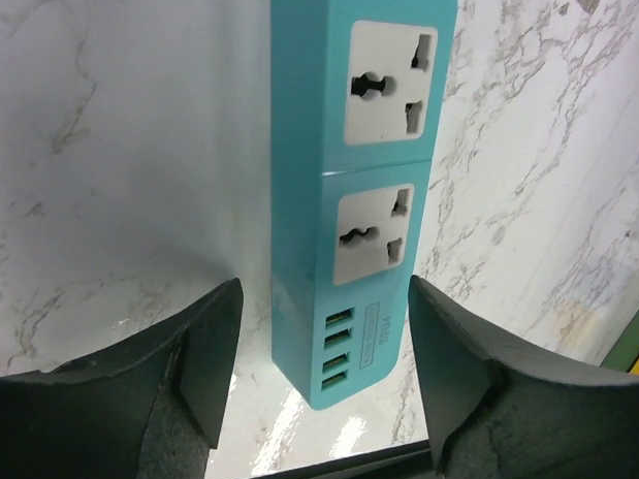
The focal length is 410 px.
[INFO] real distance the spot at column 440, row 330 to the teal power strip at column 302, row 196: 0.058 m
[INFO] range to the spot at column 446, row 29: 0.124 m
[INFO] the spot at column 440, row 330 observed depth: 0.106 m
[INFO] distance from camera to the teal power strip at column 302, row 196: 0.129 m
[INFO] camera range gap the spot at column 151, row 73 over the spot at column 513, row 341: 0.023 m
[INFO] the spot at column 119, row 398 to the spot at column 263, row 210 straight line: 0.095 m
